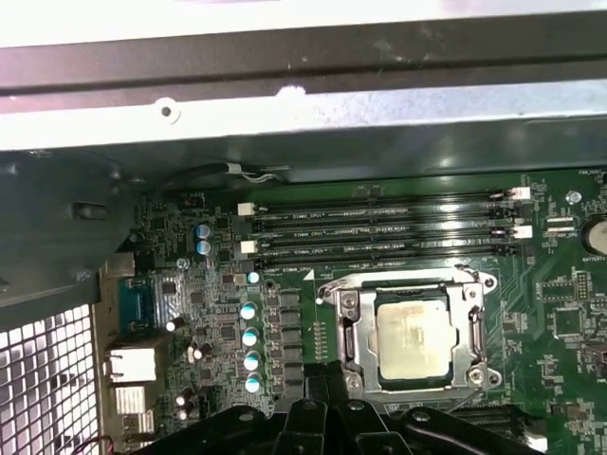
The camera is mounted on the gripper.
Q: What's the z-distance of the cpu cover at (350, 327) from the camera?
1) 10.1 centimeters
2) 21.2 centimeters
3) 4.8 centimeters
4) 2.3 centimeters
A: 2)
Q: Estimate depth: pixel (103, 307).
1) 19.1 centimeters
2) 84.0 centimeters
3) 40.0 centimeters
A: 1)
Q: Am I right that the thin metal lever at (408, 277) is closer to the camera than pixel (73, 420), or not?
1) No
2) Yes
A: 1)
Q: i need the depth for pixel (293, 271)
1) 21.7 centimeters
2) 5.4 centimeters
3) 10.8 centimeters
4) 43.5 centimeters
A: 1)
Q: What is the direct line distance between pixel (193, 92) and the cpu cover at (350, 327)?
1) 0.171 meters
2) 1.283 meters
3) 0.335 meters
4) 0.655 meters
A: 1)
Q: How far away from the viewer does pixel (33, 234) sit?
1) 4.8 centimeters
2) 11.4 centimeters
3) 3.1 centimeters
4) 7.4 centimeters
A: 2)
